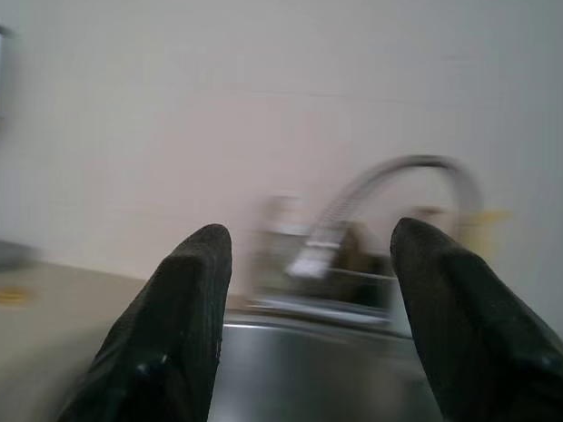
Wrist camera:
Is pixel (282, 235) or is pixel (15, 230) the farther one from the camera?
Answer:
Pixel (15, 230).
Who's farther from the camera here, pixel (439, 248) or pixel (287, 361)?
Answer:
Pixel (287, 361).
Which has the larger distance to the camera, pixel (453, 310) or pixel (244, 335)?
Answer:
Pixel (244, 335).
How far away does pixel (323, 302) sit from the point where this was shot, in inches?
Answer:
About 20.0 inches.
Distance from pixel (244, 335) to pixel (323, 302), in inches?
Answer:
About 4.5 inches.
